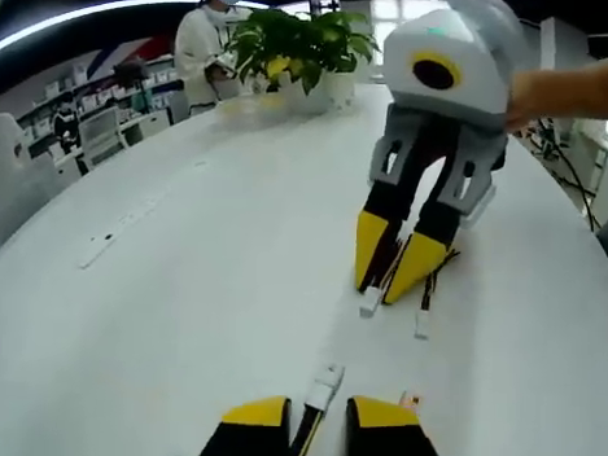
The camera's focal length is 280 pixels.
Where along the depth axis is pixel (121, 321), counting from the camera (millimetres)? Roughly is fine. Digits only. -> 169
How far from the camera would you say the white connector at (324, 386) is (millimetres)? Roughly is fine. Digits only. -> 117
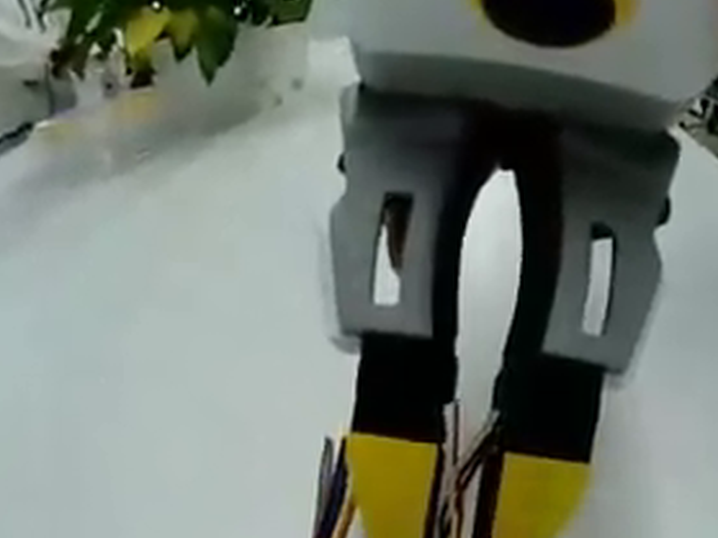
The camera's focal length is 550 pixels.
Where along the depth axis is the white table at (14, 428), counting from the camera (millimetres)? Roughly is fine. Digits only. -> 209
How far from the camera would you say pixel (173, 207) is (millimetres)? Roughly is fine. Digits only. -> 411
